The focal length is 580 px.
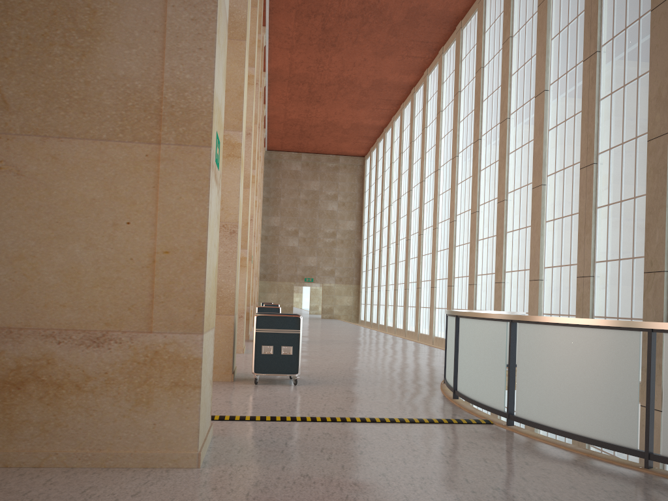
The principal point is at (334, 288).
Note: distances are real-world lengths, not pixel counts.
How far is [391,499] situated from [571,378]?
3.67 metres

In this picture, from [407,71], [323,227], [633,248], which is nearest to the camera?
[633,248]

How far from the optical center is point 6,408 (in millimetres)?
6082

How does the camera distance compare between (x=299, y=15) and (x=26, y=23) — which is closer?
(x=26, y=23)

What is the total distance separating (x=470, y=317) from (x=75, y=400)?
6.90 m

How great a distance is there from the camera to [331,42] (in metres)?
34.5

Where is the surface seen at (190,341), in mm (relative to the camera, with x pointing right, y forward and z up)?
(-1568, 6321, -582)

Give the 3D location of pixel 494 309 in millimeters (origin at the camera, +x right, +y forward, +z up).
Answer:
(6985, 25076, -920)

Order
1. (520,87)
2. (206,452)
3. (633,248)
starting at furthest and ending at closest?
1. (520,87)
2. (633,248)
3. (206,452)

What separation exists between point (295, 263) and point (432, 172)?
26.9 metres

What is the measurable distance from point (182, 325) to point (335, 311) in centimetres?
5458

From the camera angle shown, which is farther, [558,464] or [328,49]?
[328,49]

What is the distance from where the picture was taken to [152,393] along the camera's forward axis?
6.26 metres

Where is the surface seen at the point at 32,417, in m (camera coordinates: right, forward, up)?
(-3.19, 6.11, -1.37)

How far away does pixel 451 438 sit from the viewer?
26.8ft

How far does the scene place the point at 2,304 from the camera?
20.1ft

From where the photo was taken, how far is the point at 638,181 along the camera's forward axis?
1590 cm

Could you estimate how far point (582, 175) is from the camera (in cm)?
1849

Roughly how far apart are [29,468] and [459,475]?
460 centimetres

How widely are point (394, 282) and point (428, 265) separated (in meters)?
8.96

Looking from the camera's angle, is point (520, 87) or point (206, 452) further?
point (520, 87)

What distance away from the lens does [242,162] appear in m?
13.5

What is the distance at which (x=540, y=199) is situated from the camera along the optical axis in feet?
69.8
